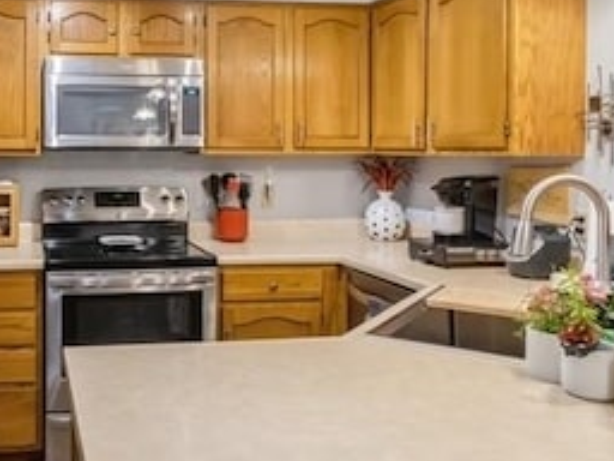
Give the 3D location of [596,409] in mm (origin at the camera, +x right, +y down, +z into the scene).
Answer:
(451, 284, 1376)

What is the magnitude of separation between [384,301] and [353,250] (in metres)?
0.57

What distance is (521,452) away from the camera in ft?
3.81

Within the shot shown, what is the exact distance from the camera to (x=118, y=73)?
11.0 ft

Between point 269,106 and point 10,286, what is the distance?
5.08 feet

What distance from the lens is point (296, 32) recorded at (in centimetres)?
374

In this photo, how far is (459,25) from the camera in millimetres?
3203

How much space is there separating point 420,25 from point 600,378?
7.69ft

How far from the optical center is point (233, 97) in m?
3.64

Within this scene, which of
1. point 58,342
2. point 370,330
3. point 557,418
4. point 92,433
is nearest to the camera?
point 92,433

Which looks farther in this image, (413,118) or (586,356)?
(413,118)

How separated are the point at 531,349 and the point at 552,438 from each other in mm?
369

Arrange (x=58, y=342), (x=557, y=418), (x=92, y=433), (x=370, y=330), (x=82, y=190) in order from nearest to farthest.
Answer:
(x=92, y=433) → (x=557, y=418) → (x=370, y=330) → (x=58, y=342) → (x=82, y=190)

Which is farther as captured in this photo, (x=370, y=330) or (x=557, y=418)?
(x=370, y=330)

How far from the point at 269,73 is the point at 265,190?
0.63 meters

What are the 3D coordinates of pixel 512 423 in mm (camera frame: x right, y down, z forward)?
(302, 293, 1282)

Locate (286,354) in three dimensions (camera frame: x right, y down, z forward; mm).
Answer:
(-54, 259, 1642)

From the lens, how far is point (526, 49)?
115 inches

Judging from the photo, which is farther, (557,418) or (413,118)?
(413,118)

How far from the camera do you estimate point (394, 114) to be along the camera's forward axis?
12.1 feet

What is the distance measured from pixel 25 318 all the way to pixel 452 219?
1.92m

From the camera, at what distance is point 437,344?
1924mm

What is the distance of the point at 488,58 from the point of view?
120 inches
